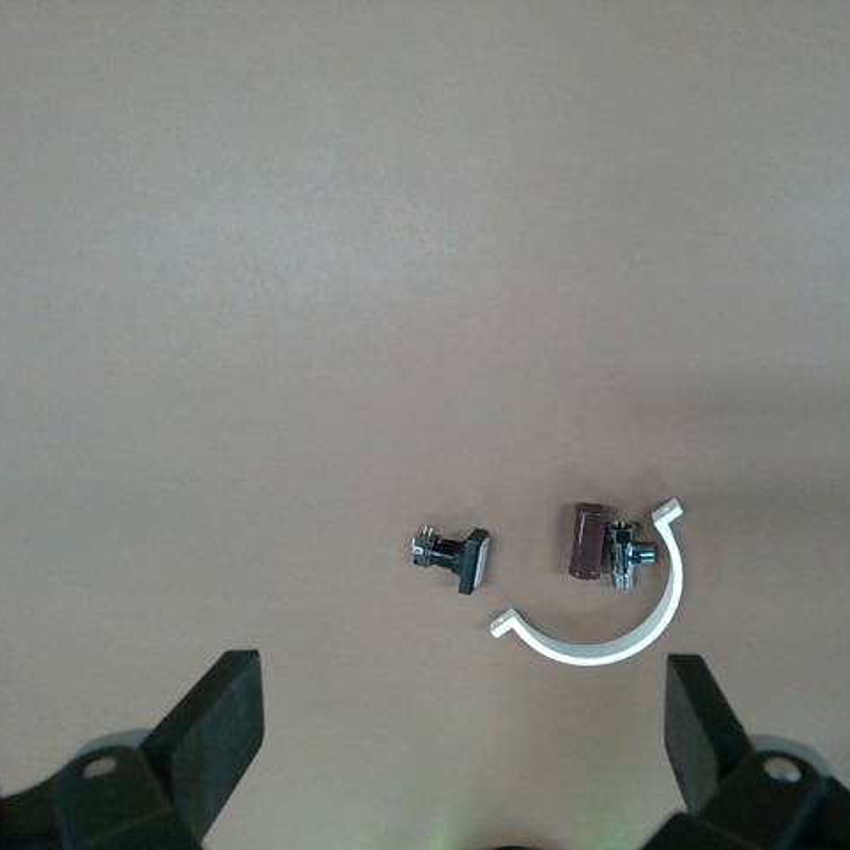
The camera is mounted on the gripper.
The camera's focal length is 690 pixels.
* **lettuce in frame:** no
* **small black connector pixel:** (457, 556)
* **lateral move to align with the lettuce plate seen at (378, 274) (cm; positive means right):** no lettuce plate in view
